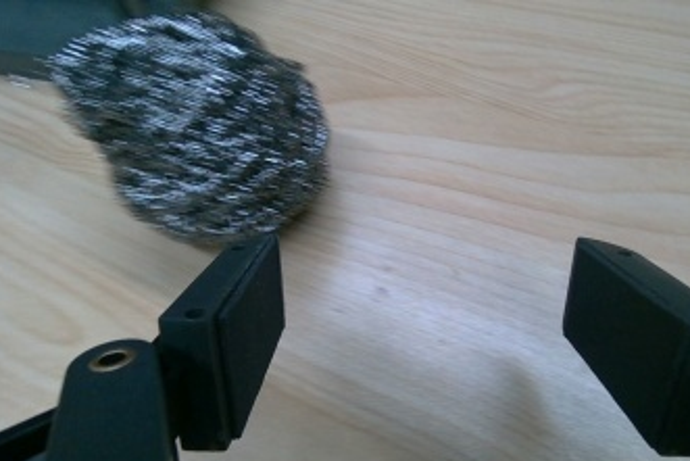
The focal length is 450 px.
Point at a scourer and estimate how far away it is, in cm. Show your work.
Pixel: (196, 134)
Opposite edges: (113, 172), (293, 63)
Size in the image = sqrt((293 - 113)^2 + (172 - 63)^2) = 210 px
Actual size ≈ 5.6 cm
Depth = focal length * actual size / size in the image = 450 * 5.6 / 210 = 12.0 cm
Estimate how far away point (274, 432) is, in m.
0.12
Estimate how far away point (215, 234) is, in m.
0.13
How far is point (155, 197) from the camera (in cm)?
11.8
